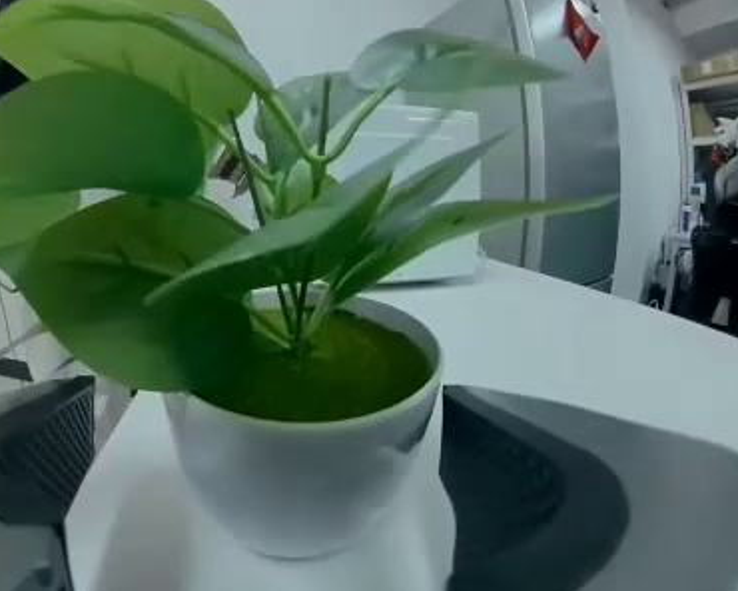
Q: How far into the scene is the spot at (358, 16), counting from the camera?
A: I'd say 96.2 cm.
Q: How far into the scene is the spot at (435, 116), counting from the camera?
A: I'd say 41.7 cm.
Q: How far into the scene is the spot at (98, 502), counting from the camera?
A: I'd say 8.7 cm.
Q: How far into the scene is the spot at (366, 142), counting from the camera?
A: I'd say 38.7 cm.
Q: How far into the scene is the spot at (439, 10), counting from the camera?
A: I'd say 106.3 cm.
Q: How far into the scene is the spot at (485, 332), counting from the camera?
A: I'd say 31.5 cm.
